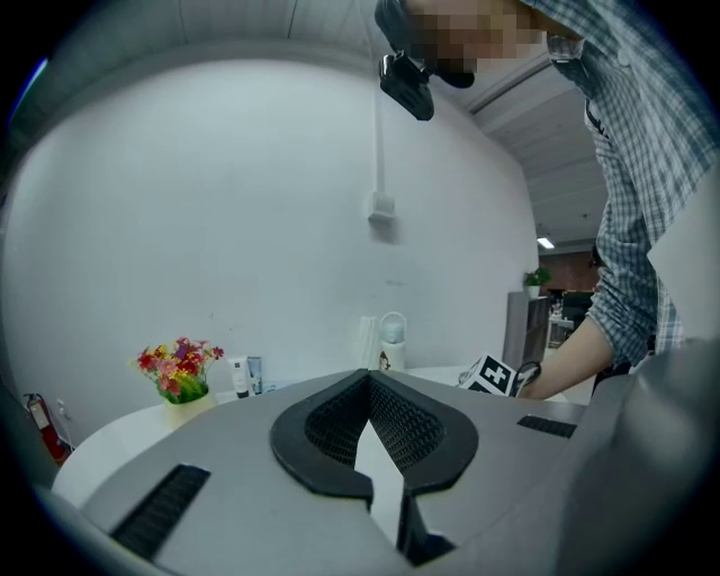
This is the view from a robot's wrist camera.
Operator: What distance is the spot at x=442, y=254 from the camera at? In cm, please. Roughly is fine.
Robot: 71 cm
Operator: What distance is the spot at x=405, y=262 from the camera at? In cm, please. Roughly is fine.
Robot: 63 cm
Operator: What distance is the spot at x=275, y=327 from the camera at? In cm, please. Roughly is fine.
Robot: 46 cm
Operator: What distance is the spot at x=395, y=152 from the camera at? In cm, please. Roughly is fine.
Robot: 62 cm
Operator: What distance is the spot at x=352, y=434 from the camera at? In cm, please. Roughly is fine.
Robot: 8 cm
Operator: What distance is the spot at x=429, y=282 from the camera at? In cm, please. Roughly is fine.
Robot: 68 cm
